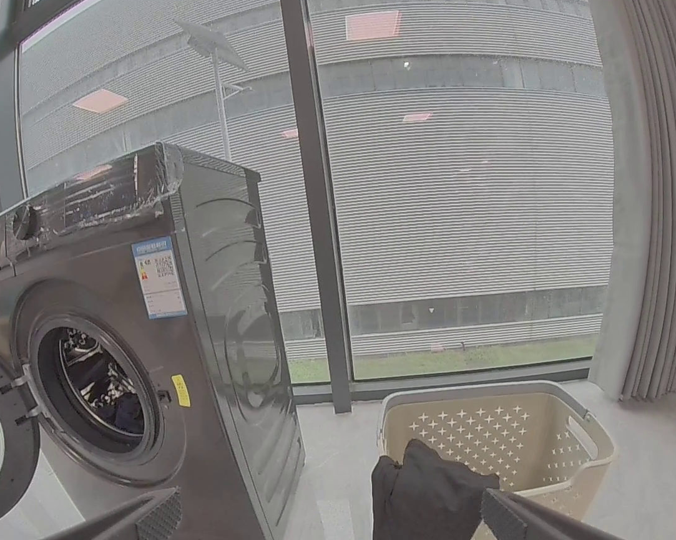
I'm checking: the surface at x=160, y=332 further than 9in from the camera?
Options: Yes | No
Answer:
Yes
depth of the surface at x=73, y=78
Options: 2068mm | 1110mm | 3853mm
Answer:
1110mm
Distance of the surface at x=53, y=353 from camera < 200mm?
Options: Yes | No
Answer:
No
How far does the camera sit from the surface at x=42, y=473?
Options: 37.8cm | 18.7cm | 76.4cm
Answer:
76.4cm
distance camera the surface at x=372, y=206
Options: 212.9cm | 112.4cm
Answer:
112.4cm
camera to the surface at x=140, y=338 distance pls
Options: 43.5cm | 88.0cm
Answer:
43.5cm
